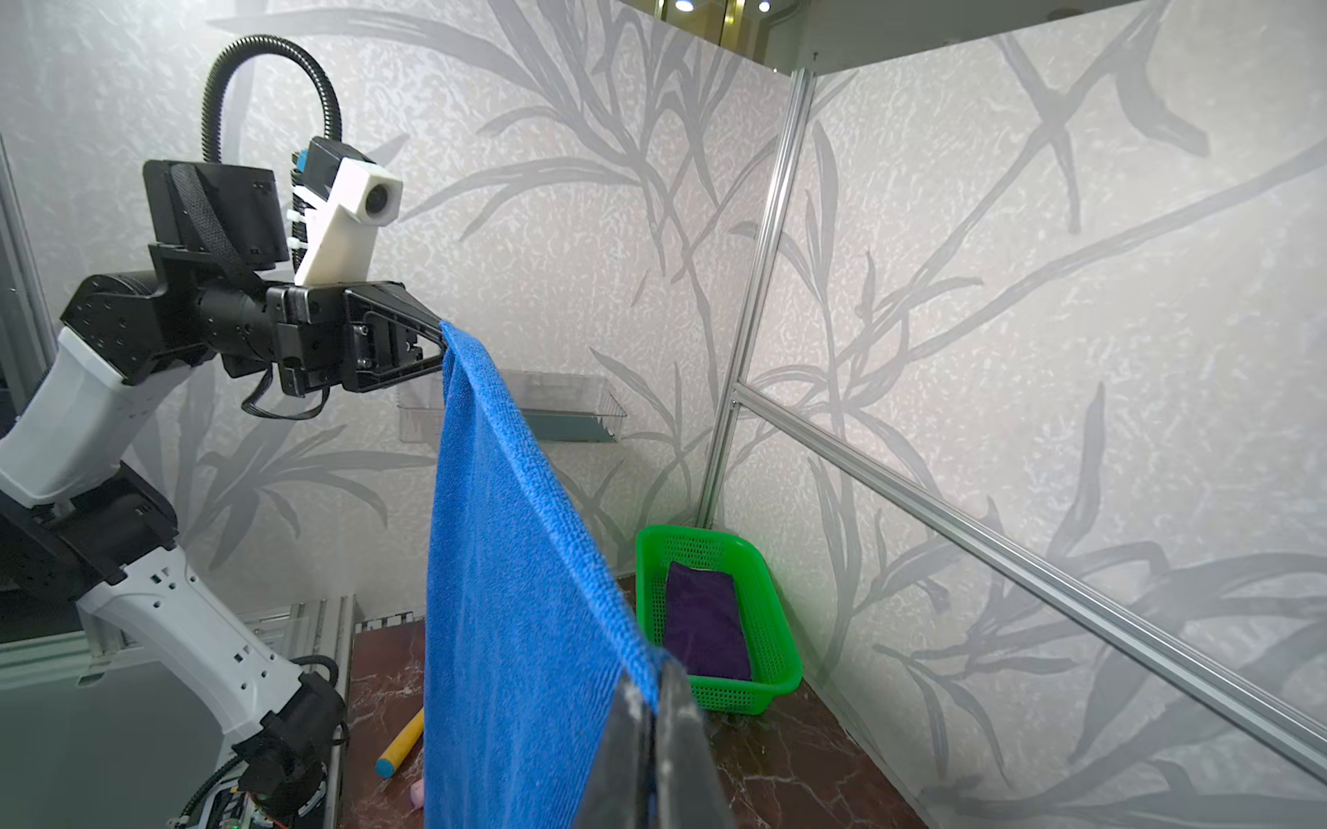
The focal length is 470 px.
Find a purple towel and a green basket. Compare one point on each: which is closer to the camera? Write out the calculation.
Purple towel: at (703, 623), depth ≈ 86.2 cm
Green basket: at (717, 699), depth ≈ 71.1 cm
Comparison: 71.1 < 86.2
Closer: green basket
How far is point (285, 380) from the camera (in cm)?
30.1
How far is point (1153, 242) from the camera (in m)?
0.473
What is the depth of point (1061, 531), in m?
0.546
